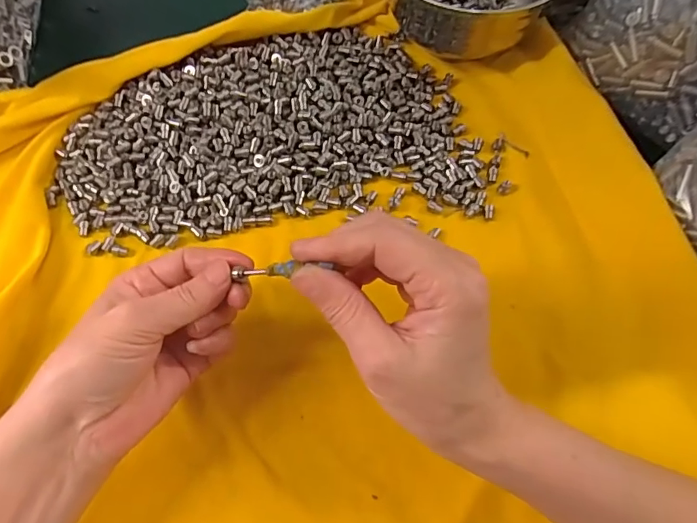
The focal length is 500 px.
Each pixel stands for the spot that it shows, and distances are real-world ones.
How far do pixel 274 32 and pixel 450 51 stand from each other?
0.436 feet

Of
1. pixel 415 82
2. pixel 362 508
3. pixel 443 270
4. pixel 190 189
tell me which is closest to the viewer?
pixel 443 270

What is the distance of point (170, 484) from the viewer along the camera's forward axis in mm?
252

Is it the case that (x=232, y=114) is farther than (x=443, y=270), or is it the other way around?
(x=232, y=114)

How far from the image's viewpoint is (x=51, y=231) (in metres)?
0.307

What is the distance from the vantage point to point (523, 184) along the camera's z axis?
34.4cm

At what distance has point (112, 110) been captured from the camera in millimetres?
347

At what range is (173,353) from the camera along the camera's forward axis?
0.240m

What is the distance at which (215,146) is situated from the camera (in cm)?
32.8

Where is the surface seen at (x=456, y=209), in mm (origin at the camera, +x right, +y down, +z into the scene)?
(69, -34, 335)

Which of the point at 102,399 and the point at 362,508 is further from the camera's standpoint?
the point at 362,508

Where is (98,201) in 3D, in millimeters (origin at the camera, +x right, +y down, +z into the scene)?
(-170, -41, 317)

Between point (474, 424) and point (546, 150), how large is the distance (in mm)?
215

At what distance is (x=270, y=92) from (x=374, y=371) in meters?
0.229

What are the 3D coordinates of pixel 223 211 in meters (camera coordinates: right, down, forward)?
(-0.083, -0.033, 0.317)

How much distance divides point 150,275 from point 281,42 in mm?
221

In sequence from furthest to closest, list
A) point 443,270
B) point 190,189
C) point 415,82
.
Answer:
point 415,82
point 190,189
point 443,270

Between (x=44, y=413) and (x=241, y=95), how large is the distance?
240 mm

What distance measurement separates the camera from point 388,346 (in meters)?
0.198

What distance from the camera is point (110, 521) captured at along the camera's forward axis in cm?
24.2

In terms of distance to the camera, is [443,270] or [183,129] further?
[183,129]

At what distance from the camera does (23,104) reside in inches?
13.04

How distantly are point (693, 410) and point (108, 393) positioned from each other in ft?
0.957
